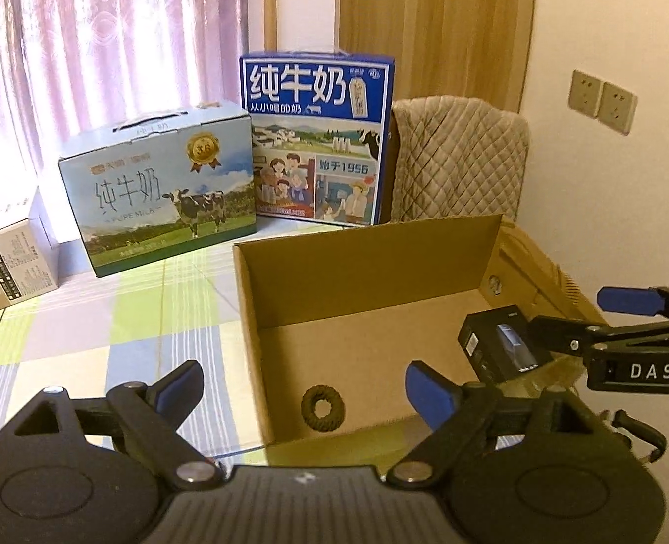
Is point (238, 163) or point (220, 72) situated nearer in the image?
point (238, 163)

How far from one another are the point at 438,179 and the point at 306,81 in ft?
1.150

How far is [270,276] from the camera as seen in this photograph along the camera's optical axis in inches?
15.06

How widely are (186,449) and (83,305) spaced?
490 mm

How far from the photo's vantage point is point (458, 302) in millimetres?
485

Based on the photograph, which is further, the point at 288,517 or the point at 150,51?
the point at 150,51

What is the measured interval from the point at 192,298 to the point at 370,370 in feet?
0.817

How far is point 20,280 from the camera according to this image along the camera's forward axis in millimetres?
401

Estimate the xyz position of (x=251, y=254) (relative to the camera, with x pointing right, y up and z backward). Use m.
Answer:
(-0.082, 0.018, -0.358)

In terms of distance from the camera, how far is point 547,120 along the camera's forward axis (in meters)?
0.709

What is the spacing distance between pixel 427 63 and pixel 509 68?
0.247 meters

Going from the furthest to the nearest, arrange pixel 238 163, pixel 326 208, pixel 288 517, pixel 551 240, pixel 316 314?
pixel 551 240
pixel 326 208
pixel 238 163
pixel 316 314
pixel 288 517

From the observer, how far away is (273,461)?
8.40 inches

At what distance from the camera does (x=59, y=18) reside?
2.532 feet

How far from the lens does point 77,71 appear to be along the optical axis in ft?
3.063

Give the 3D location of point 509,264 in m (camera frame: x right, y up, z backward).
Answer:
(0.222, 0.010, -0.433)

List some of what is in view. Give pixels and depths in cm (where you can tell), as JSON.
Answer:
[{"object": "dark ring", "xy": [324, 407]}, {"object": "small black box", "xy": [504, 345], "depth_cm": 37.2}, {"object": "pale blue milk carton", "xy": [162, 193], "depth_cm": 46.3}, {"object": "open cardboard box", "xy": [415, 253], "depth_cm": 42.6}, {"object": "quilted cover", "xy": [460, 159], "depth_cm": 71.6}, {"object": "tall dark blue milk carton", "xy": [316, 139], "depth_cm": 52.7}]

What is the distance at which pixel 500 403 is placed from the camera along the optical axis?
89 millimetres
